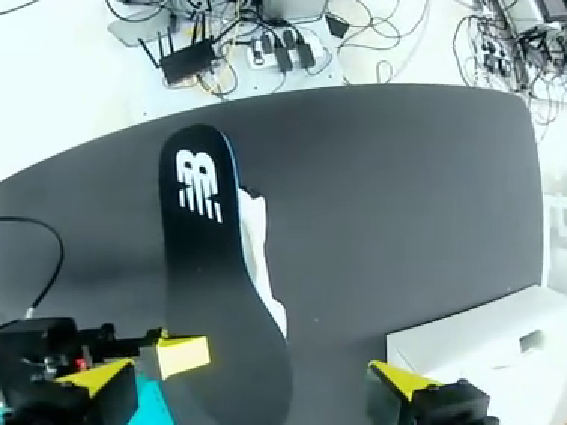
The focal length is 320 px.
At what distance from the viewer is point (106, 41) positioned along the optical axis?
3.673ft

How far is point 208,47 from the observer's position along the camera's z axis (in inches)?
40.76

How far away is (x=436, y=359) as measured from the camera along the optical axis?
0.37 metres

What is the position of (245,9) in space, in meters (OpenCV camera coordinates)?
(-0.114, -0.765, 1.003)

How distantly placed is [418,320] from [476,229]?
19.1 centimetres

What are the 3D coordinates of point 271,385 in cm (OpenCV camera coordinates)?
(-0.7, 13.7, 22.6)

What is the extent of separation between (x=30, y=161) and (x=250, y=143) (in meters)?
1.33

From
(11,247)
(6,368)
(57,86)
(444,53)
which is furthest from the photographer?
(444,53)

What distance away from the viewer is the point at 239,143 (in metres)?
0.46

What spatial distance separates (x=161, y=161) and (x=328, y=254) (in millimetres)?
306

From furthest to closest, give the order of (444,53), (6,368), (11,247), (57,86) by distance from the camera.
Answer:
(444,53) → (57,86) → (11,247) → (6,368)

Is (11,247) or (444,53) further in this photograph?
(444,53)

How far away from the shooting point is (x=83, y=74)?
1.13m

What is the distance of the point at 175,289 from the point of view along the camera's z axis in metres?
0.22

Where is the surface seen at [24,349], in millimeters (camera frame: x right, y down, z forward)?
(-181, 91, 151)

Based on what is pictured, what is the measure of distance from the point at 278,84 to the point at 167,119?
2.402 ft

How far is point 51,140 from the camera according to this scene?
44.87 inches

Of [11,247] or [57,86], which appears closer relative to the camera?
[11,247]

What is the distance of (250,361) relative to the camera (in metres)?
0.22

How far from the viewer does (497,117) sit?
48.1cm

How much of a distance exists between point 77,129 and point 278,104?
1.14 meters

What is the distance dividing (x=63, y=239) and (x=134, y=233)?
141 millimetres
